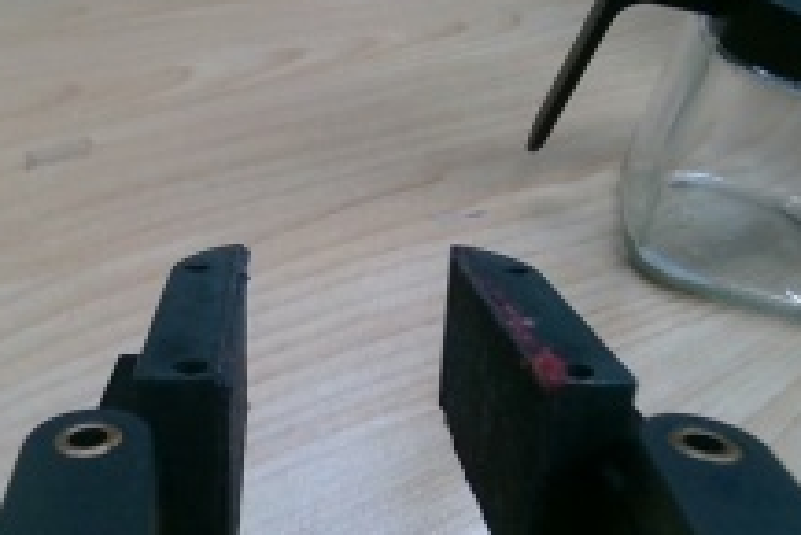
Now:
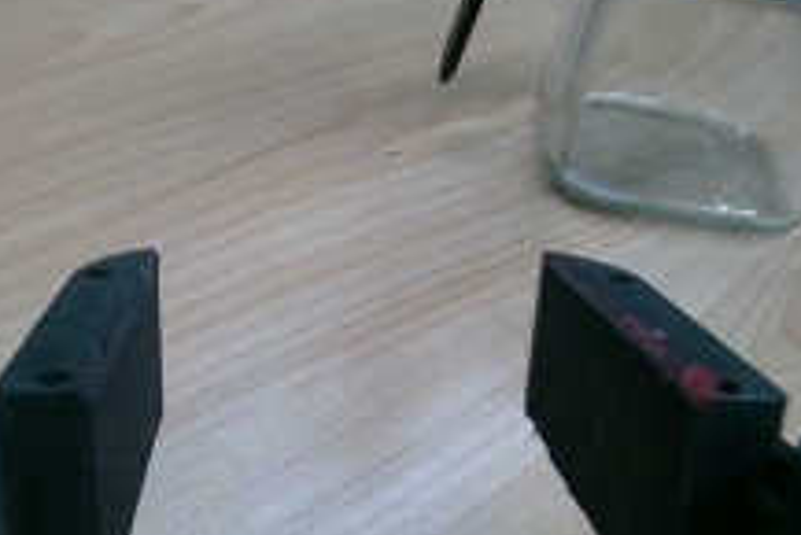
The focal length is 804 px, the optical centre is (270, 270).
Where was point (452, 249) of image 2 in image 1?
hidden
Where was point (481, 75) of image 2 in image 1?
[567, 143]
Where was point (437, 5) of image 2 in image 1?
[526, 67]
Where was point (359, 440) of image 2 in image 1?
[430, 491]
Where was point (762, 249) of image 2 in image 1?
out of view
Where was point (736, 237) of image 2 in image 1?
out of view
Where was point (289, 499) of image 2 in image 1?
out of view
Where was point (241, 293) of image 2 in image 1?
[327, 339]
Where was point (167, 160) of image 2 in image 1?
[264, 203]
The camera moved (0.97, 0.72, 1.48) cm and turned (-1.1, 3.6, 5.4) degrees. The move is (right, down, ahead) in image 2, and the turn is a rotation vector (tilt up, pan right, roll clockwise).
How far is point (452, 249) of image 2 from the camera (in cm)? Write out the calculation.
Same point in image 1: hidden, so can't triangulate
Depth ≈ 20.4 cm
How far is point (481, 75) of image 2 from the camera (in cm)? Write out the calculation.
Same point in image 1: (567, 143)
Lens distortion: small
Without the rotation = (567, 143) rotated by (1.1, -3.6, -5.4) degrees = (498, 105)
Disparity in y = 105 − 75 = 30 px
Pixels from centre = 105 − 270 = -165 px
Depth = (focal length × move down − pixels from centre × move ahead) ÷ disparity = (804 × 0.72 − (-165) × 1.48) ÷ 30 = (578.88 − (-244.2)) ÷ 30 = 823.08 ÷ 30 = 27.4 cm
